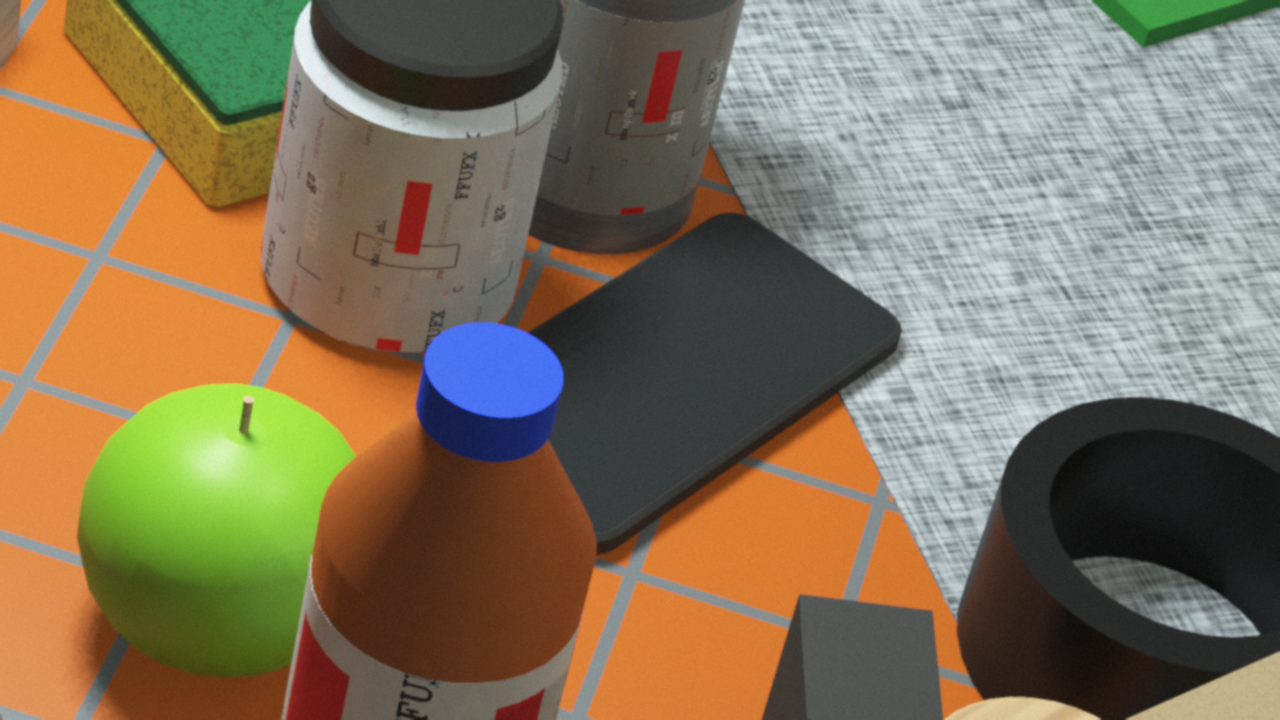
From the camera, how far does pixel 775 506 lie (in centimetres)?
105.0

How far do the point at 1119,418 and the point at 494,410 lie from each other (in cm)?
26.4

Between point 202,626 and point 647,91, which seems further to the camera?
point 647,91

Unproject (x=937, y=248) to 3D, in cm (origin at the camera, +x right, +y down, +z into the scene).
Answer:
(8.8, -3.3, 114.7)

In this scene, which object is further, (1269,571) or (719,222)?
(719,222)

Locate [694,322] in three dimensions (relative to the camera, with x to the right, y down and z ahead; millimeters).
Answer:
(15, -11, 1087)

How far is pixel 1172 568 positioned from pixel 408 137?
0.792 feet

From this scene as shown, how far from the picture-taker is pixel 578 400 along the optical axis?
1.054 m

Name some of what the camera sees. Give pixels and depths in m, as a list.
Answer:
- bottle [450, 551]: 0.831 m

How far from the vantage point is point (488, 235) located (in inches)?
41.05

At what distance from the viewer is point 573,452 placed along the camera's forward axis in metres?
1.038

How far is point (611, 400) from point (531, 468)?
0.732 feet

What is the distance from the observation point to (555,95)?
3.390ft

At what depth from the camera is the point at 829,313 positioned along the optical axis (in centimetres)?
110.1

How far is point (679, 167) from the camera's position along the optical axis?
1107 millimetres

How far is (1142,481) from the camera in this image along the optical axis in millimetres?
1040

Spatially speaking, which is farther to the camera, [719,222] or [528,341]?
[719,222]

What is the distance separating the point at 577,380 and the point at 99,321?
13.1 cm
